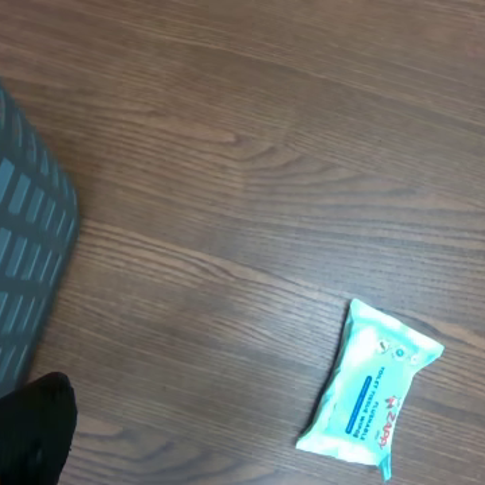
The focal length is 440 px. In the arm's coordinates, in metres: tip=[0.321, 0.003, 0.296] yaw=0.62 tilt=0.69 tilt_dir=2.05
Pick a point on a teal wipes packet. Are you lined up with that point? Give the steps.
Teal wipes packet: at (385, 350)
Going straight down, the gripper lands at: (256, 359)
Error right in the image ≈ 0.110 m
Error up in the image ≈ 0.009 m
Image right, in the arm's axes = (cos(yaw), sin(yaw)) = (cos(0.62), sin(0.62)) = (0.814, 0.581)
Image up, in the arm's axes = (-sin(yaw), cos(yaw)) = (-0.581, 0.814)
Move = error right × image right + error up × image up = 0.110 × (0.814, 0.581) + 0.009 × (-0.581, 0.814) = (0.084, 0.071) m
Goal = tip + move = (0.321, 0.003) + (0.084, 0.071) = (0.405, 0.074) m
Distance to move = √(0.084² + 0.071²) = 0.110 m
Lined up (within 0.02 m)? 0.110 ≥ 0.02, so no
